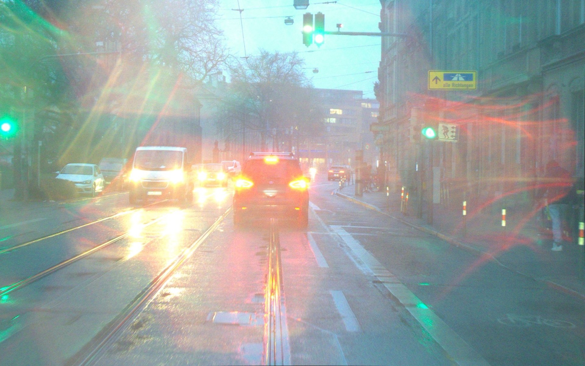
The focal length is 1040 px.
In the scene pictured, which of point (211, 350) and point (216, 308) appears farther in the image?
point (216, 308)

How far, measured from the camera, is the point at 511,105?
3078cm

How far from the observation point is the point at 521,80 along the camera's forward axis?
28.4 metres

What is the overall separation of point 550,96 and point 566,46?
2.13 m

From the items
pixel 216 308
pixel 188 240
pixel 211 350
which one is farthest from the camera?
pixel 188 240

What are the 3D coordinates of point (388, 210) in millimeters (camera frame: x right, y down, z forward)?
(2710, 847, 28844)

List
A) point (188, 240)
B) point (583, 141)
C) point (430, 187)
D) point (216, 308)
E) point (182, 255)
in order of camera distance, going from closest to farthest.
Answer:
point (216, 308) → point (182, 255) → point (188, 240) → point (583, 141) → point (430, 187)

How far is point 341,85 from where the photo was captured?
94.9 ft

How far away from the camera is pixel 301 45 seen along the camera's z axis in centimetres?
2886

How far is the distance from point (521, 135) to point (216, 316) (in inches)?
789

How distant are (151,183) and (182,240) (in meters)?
18.4

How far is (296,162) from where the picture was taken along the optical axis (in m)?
24.6

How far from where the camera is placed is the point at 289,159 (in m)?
24.6

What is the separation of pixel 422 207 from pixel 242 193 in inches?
250

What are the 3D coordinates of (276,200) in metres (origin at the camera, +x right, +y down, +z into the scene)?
(-0.33, 0.49, 24.54)

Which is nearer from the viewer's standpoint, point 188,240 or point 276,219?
point 188,240

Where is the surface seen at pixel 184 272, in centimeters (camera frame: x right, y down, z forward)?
(-147, 128, 1448)

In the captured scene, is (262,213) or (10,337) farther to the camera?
(262,213)

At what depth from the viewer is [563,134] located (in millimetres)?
25508

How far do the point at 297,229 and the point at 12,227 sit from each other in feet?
21.4

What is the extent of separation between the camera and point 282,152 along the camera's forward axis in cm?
2584

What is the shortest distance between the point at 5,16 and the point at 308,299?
40.2m

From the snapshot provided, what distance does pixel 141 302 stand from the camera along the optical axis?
11.3m
